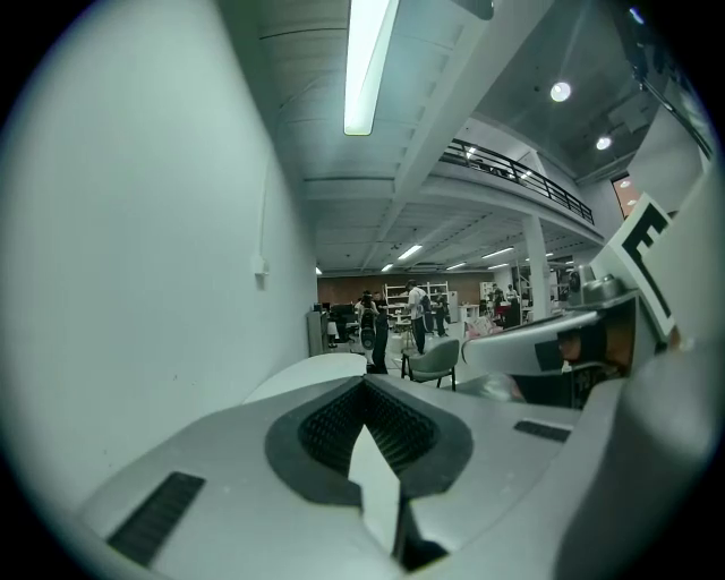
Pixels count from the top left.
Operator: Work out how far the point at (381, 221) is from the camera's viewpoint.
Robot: 10.1 feet, roughly.
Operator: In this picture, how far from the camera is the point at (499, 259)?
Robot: Approximately 14.2 feet.
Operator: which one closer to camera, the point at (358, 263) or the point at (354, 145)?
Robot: The point at (354, 145) is closer to the camera.
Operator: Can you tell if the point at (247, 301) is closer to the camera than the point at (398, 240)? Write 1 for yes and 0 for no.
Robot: 1
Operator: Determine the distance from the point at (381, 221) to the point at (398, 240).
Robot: Roughly 3.7 feet in a straight line.
